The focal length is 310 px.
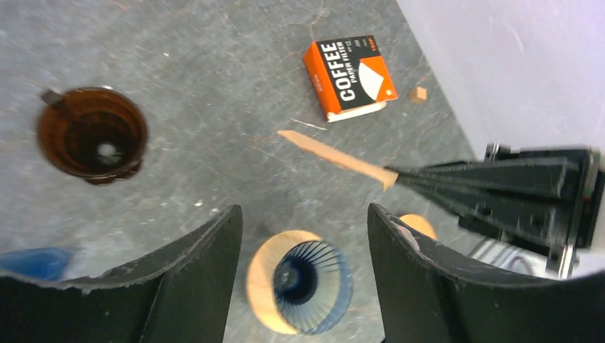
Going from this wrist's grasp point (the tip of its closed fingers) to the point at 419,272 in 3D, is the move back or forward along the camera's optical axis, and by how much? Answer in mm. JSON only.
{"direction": "back", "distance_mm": 69}

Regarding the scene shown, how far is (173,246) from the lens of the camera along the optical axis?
9.3 centimetres

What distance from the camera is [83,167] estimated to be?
34.9 centimetres

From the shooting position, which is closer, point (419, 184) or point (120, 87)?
point (419, 184)

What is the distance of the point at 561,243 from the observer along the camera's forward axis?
0.588 feet

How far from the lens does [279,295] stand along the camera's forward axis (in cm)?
36.5

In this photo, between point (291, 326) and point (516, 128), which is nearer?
point (291, 326)

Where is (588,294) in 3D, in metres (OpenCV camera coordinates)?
(0.033, 0.014, 0.036)

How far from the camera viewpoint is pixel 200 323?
0.295 ft

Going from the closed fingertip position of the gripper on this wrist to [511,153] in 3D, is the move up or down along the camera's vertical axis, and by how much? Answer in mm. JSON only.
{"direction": "up", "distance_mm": 34}

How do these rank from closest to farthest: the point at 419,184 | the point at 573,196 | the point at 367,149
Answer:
the point at 573,196, the point at 419,184, the point at 367,149

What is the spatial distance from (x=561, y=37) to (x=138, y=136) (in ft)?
2.323

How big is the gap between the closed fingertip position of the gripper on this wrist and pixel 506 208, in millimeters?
145

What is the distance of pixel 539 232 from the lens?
0.609 feet

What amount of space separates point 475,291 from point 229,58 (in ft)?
1.730

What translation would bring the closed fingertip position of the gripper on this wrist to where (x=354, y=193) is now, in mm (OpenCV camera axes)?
(87, 19, 413)

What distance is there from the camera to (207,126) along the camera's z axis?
1.553ft

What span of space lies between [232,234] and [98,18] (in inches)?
18.76

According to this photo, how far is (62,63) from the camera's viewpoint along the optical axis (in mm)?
408

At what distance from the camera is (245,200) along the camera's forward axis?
47.5 centimetres

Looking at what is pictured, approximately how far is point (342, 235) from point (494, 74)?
0.481 metres

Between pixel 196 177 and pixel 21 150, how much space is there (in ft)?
0.670

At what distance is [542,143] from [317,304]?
59.4 cm

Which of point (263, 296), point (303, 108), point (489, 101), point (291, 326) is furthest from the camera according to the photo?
point (489, 101)

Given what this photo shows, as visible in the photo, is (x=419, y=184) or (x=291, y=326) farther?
(x=291, y=326)

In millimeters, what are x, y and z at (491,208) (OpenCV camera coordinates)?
(127, 25, 211)

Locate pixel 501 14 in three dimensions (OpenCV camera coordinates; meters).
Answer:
(0.382, -0.310, 0.600)
